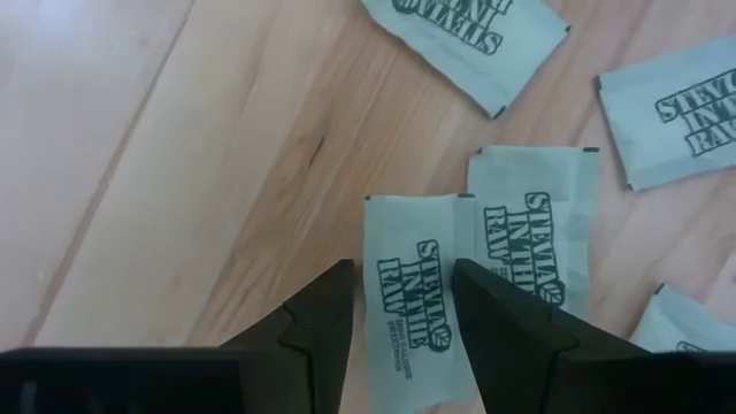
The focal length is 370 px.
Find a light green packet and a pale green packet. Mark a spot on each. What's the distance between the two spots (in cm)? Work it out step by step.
Light green packet: pixel (668, 97), depth ≈ 10.5 cm
Pale green packet: pixel (533, 184), depth ≈ 10.7 cm
Gap across the image ≈ 4.5 cm
Depth gap = 10.7 - 10.5 = 0.2 cm
Total distance = √(gap across the image² + depth gap²) = √(4.5² + 0.2²) = 4.5 cm
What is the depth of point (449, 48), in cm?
10.7
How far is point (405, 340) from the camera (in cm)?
11.1
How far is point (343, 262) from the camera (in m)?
0.103
